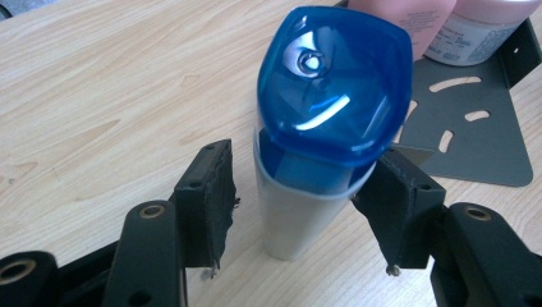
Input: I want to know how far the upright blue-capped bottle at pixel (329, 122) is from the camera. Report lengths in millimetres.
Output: 59
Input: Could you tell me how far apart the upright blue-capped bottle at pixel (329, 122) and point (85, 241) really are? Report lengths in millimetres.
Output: 218
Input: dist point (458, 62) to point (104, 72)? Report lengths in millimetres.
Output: 348
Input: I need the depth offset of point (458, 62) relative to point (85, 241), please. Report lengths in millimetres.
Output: 67
